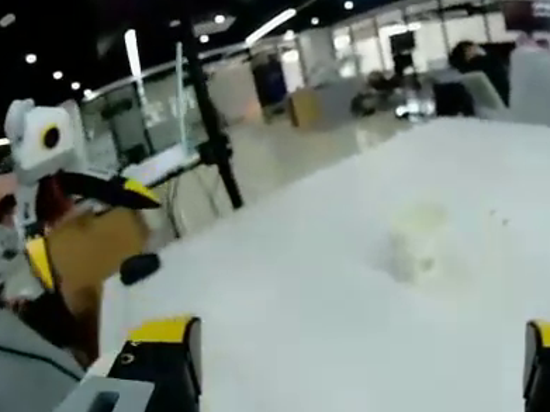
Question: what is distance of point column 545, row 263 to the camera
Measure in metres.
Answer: Point column 545, row 263 appears at a camera distance of 0.235 m.

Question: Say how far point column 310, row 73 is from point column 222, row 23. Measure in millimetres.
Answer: Between point column 310, row 73 and point column 222, row 23, the distance is 2005 mm.

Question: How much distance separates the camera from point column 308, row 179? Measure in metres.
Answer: Point column 308, row 179 is at a depth of 0.740 m.

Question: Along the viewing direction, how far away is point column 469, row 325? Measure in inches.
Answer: Point column 469, row 325 is at a depth of 8.9 in.

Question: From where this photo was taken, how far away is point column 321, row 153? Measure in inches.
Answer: The depth of point column 321, row 153 is 155.0 in.

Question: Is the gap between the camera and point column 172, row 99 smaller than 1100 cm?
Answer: Yes

